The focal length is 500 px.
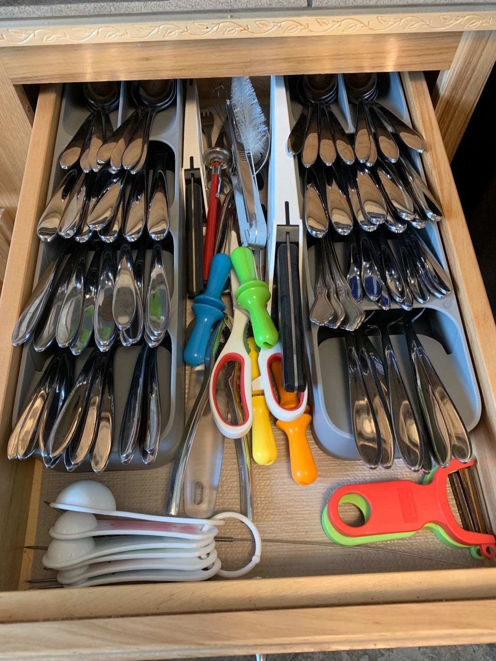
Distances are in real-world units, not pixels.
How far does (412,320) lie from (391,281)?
0.07 metres

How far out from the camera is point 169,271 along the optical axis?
536mm

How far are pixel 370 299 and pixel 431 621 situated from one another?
0.28 metres

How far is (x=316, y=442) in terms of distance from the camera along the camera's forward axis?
52 centimetres

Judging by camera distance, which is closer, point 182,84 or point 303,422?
point 303,422

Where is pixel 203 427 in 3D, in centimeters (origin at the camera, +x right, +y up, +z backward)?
(-5, -10, -51)

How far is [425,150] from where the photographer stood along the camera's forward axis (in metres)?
0.55

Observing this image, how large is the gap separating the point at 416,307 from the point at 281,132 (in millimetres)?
258

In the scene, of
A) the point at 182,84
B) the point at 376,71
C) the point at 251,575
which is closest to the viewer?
the point at 251,575

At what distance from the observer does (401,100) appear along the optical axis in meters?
0.60

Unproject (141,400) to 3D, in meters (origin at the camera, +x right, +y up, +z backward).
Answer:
(-0.10, -0.07, -0.46)

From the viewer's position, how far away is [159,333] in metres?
0.46

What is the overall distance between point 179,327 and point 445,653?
54 centimetres

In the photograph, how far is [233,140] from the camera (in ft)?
2.16

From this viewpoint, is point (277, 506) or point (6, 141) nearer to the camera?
point (277, 506)

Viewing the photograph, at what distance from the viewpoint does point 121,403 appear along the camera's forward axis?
48 centimetres

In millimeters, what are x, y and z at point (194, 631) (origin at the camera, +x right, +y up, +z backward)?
(-37, -211, -347)

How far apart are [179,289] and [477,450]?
340mm

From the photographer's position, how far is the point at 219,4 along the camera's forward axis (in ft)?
1.41

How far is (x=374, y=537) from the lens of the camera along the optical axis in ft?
1.51

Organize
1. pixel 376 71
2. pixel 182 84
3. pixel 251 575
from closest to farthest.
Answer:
pixel 251 575, pixel 376 71, pixel 182 84

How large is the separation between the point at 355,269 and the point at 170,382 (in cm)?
23

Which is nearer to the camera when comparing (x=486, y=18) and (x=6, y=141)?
(x=486, y=18)
